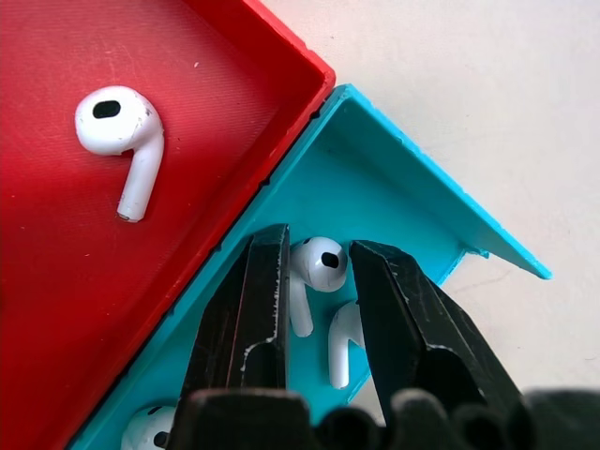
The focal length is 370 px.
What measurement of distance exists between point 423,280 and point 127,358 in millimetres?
65

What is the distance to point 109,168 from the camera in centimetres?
9.4

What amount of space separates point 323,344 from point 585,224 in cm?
10.6

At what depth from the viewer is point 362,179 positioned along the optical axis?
11.1cm

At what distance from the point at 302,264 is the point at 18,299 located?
7.4 centimetres

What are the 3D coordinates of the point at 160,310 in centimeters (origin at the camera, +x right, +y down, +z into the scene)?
(-2.9, 1.9, 8.0)

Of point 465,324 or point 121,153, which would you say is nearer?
point 465,324

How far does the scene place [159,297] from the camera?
8.2cm

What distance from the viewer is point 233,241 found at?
80mm

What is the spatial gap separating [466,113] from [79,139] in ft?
0.360

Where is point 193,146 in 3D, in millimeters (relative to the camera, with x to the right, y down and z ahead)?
(-27, -20, 98)

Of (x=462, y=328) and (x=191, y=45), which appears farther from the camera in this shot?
(x=191, y=45)

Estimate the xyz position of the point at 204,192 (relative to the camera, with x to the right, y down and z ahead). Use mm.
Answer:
(-25, -9, 100)

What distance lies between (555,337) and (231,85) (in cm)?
14.9

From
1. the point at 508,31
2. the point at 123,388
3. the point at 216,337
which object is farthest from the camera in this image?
the point at 508,31

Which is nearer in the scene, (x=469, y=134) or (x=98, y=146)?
(x=98, y=146)

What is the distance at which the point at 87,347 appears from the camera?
0.102 m

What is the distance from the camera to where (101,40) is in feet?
0.291

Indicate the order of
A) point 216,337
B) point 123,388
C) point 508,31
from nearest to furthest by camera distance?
1. point 216,337
2. point 123,388
3. point 508,31

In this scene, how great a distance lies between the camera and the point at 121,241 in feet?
0.323

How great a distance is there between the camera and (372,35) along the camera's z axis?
0.105 metres

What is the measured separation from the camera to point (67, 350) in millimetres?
101

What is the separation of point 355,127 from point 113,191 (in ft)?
0.208
